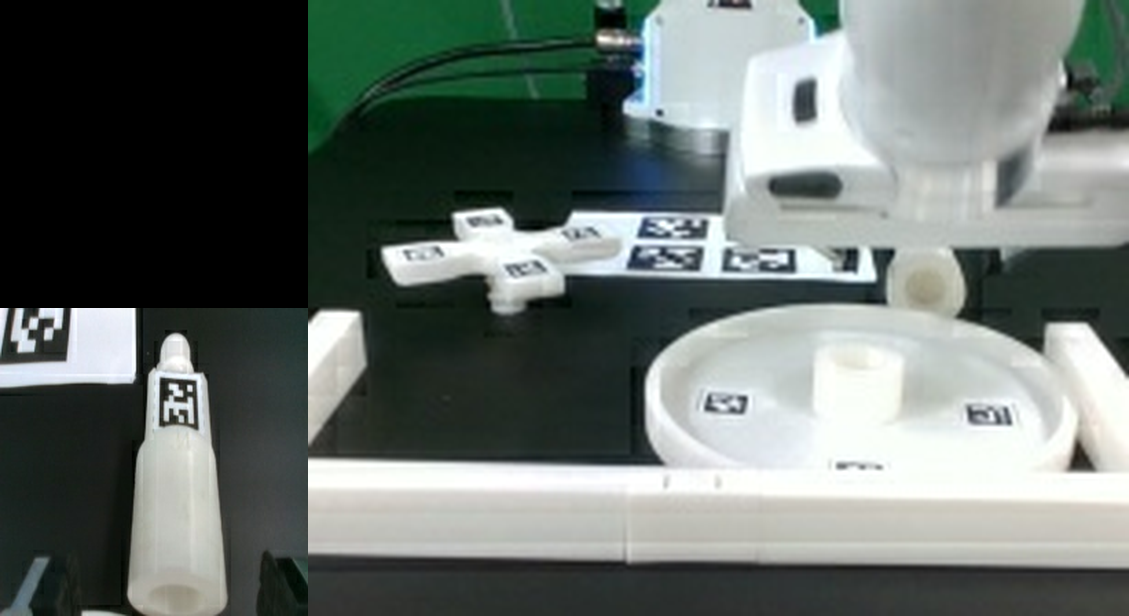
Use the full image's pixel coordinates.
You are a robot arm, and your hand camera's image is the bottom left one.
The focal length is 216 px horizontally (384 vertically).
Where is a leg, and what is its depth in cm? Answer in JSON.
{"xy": [176, 487], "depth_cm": 9.4}
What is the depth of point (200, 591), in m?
0.09
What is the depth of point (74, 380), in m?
0.15
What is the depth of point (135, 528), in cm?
9.9
